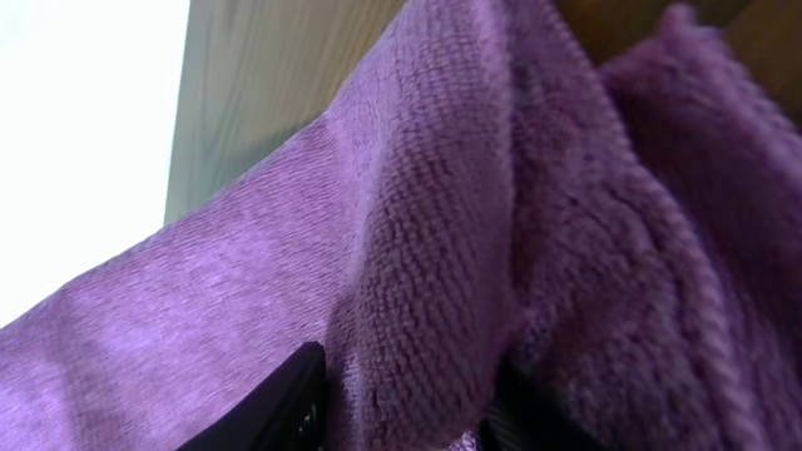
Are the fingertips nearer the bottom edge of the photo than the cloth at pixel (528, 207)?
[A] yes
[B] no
A
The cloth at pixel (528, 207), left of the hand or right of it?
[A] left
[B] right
B
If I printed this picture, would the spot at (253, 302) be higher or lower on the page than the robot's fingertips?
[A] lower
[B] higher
B
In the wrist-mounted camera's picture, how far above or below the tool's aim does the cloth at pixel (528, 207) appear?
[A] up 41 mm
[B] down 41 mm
A
